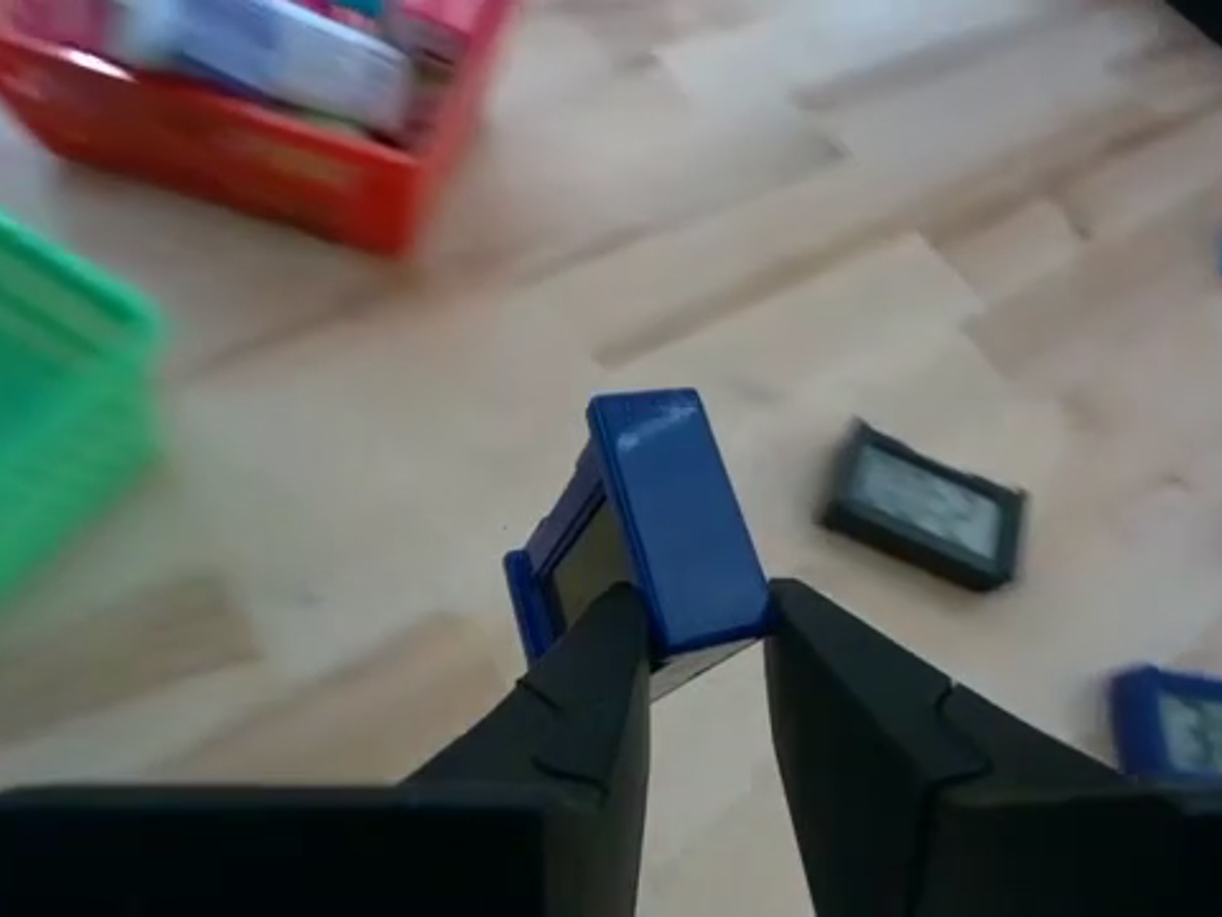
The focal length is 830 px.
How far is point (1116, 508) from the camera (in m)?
0.287
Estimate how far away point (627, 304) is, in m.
0.283
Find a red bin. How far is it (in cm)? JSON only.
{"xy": [146, 126], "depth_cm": 24.1}
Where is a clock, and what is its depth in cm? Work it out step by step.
Location: (915, 508)
Edge pixels: (835, 471), (1017, 550)
Apparent size = √((1017 − 835)² + (550 − 471)²) = 198 px
Real size ≈ 6.2 cm
Distance = focal length × real size / apparent size = 830 × 6.2 / 198 = 26.0 cm
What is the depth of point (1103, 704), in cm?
25.1
